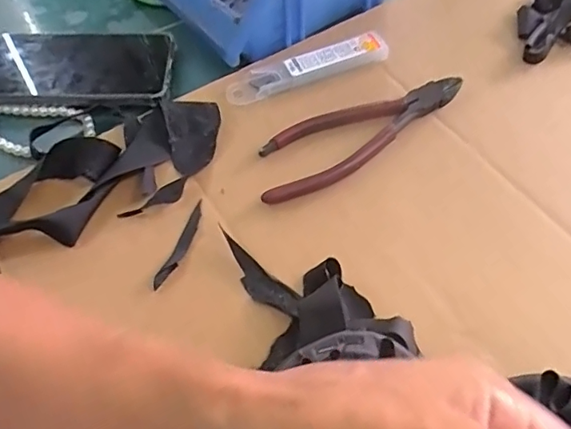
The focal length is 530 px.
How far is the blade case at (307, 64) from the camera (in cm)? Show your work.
Edge pixels: (226, 94), (385, 42)
True span across the view ≈ 12.4 cm
Span in the image = sqrt((385 - 226)^2 + (94 - 42)^2) = 167 px
Distance = focal length * true span / span in the image = 530 * 12.4 / 167 = 39.4 cm
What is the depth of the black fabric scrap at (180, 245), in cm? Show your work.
Edge pixels: (201, 210), (154, 290)
True span across the view ≈ 5.6 cm
Span in the image = sqrt((201 - 154)^2 + (290 - 210)^2) = 93 px
Distance = focal length * true span / span in the image = 530 * 5.6 / 93 = 31.9 cm
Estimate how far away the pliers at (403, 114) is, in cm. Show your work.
Edge pixels: (262, 157), (460, 77)
True span across the view ≈ 14.7 cm
Span in the image = sqrt((460 - 262)^2 + (157 - 77)^2) = 214 px
Distance = focal length * true span / span in the image = 530 * 14.7 / 214 = 36.4 cm
